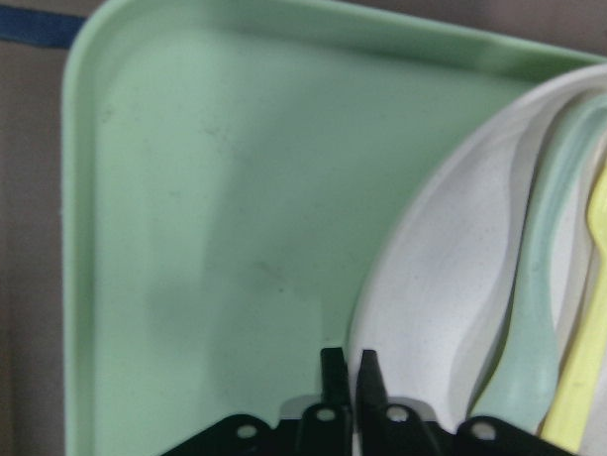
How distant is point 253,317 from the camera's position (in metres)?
0.19

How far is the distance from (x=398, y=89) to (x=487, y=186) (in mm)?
54

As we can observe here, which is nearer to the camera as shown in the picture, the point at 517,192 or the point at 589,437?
the point at 517,192

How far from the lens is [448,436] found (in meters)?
0.11

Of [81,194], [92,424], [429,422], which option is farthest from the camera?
[92,424]

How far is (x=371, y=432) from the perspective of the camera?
0.371 ft

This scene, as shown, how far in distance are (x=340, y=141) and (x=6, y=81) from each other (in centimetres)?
11.6

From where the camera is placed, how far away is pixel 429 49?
0.19 meters

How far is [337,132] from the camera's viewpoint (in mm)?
185

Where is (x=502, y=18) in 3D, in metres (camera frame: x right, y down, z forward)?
(0.085, -0.089, 0.195)

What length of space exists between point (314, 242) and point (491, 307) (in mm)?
76

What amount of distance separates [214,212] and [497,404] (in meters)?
0.14

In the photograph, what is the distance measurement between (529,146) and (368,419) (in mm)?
116

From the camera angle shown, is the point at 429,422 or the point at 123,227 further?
the point at 123,227

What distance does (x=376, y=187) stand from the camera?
191 mm

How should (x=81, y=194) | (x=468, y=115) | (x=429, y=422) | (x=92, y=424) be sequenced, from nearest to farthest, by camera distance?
1. (x=429, y=422)
2. (x=81, y=194)
3. (x=92, y=424)
4. (x=468, y=115)

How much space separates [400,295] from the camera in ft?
0.56

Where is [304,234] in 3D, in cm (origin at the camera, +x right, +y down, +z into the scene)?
(0.0, 0.3, 19.0)

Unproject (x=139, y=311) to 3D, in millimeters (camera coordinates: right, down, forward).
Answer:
(-62, 32, 176)

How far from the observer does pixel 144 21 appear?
0.507 ft

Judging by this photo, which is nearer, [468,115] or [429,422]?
[429,422]

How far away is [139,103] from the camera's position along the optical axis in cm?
16.0

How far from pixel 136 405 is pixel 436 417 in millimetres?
122
